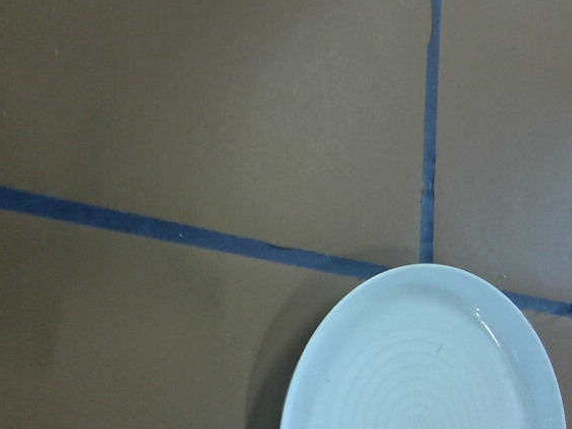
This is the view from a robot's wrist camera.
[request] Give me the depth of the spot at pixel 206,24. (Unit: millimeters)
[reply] 264 mm.
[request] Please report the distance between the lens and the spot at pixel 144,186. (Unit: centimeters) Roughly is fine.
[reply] 23 cm.
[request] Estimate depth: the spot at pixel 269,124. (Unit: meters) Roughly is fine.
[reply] 0.27 m.
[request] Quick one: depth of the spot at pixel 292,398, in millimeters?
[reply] 223 mm.
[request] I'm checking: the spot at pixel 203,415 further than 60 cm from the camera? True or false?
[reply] False.
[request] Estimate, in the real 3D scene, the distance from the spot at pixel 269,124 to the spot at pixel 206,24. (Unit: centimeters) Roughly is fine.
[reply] 7 cm.
